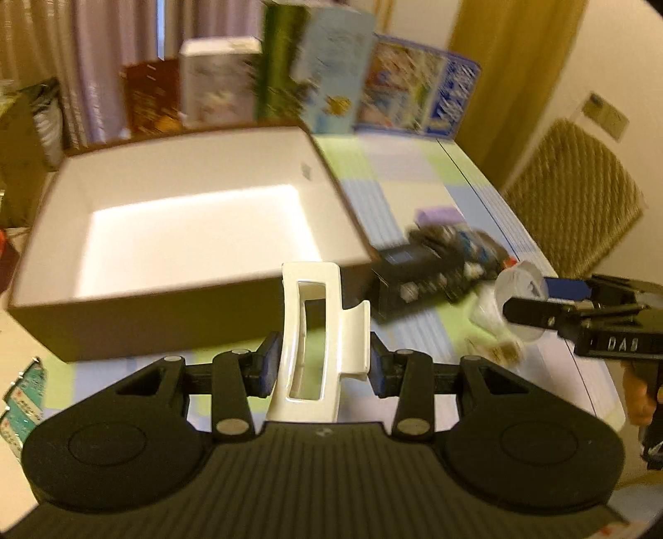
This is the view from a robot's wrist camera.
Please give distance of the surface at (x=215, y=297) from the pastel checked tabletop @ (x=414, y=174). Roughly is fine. 19 inches
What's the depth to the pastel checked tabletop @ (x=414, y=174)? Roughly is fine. 22 inches
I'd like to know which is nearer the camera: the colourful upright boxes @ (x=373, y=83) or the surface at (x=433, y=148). The colourful upright boxes @ (x=373, y=83)
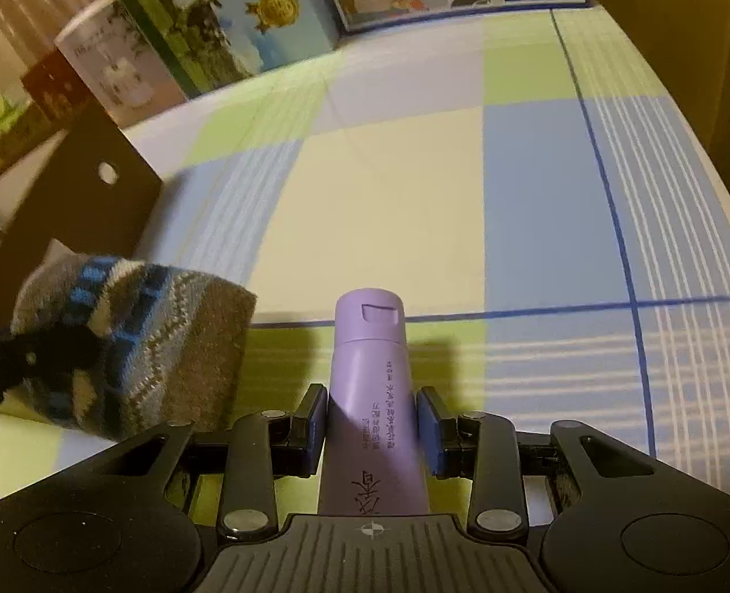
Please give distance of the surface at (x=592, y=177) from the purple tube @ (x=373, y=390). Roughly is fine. 7 inches
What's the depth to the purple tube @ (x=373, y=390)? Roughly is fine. 5 inches
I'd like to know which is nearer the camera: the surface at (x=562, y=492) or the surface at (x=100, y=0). The surface at (x=562, y=492)
